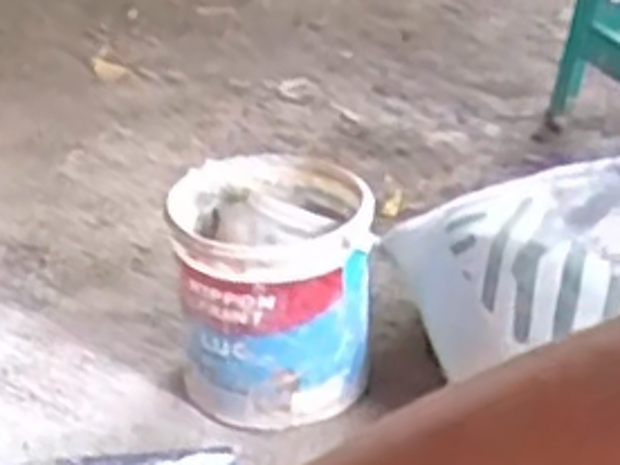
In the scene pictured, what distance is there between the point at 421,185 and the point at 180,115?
327 mm

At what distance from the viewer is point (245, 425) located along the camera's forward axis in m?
1.08

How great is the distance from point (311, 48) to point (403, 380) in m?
0.64

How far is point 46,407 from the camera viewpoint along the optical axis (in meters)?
1.11

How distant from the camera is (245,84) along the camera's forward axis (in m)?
1.65

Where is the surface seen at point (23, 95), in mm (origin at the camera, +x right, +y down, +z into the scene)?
(-365, -174, 1592)

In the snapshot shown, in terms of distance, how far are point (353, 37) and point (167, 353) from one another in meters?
0.74

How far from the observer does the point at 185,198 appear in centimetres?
108.3

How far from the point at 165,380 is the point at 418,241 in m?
0.27

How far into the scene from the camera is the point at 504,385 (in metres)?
0.33

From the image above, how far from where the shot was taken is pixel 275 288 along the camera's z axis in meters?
1.02

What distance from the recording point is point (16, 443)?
42.34 inches

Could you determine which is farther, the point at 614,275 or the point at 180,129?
the point at 180,129

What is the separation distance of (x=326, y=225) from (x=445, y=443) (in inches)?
29.05

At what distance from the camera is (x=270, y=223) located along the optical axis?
1.03 metres

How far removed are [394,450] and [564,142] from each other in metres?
1.38

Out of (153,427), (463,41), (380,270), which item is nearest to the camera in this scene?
(153,427)

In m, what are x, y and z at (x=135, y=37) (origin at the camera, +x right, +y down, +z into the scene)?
(-0.243, -0.272, 1.748)

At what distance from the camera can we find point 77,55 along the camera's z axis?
5.677 ft

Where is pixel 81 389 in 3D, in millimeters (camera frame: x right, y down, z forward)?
(-209, 144, 1134)

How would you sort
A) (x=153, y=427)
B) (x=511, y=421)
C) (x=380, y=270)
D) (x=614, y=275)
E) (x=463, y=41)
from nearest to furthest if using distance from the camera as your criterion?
(x=511, y=421) < (x=614, y=275) < (x=153, y=427) < (x=380, y=270) < (x=463, y=41)

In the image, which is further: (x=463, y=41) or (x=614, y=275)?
(x=463, y=41)

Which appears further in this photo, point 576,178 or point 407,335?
point 407,335
